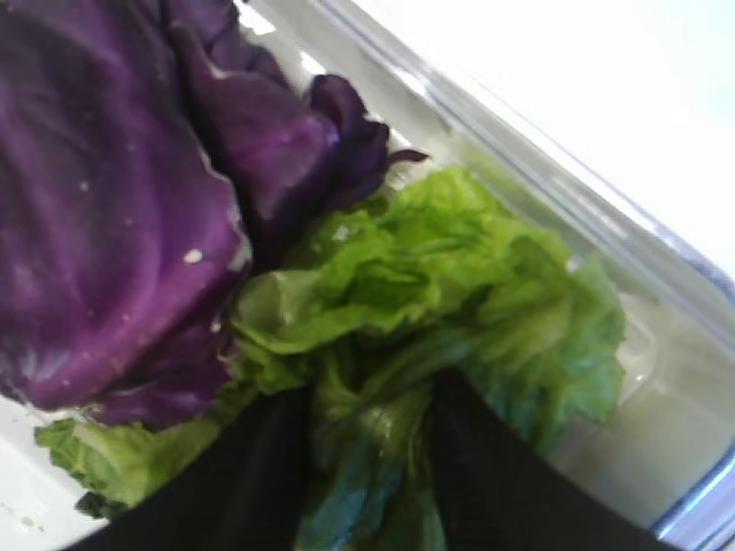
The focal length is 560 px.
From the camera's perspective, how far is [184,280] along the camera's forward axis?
0.338 feet

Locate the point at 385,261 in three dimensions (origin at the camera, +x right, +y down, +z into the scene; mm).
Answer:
(3, 1, 104)

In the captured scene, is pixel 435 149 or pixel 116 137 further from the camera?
pixel 435 149

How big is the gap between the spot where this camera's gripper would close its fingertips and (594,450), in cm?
6.2

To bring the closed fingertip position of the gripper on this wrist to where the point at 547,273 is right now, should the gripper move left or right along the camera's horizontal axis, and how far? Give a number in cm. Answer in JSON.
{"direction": "right", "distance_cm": 3.4}

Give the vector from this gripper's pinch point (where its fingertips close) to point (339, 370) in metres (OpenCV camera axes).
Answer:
(-0.006, -0.012, -0.016)

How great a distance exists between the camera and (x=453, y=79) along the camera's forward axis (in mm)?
132

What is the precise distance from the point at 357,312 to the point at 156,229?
3.9 centimetres

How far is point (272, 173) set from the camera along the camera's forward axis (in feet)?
0.348

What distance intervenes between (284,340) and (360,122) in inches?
1.87

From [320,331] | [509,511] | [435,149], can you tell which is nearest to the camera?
[509,511]

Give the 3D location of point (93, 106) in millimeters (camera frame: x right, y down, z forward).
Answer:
(-50, -27, 102)

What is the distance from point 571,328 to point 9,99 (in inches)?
4.36

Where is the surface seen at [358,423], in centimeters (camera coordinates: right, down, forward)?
(-0.2, 2.8, 9.6)

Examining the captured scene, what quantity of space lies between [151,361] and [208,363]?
0.42 inches

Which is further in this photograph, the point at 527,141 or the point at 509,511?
the point at 527,141

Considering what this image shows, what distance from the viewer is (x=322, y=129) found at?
106 mm

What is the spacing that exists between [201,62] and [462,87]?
0.059 metres

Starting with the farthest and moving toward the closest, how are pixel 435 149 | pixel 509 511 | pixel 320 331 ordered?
pixel 435 149 → pixel 320 331 → pixel 509 511

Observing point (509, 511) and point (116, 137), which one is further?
point (116, 137)

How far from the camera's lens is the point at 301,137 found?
0.344ft

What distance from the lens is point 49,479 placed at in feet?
0.514

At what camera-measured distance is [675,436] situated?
0.139m

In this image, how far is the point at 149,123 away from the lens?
10.4cm

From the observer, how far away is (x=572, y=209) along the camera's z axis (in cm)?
13.2

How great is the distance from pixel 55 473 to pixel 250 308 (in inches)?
3.82

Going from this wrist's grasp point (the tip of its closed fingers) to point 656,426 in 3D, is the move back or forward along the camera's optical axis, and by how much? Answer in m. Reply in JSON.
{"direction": "forward", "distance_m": 0.020}
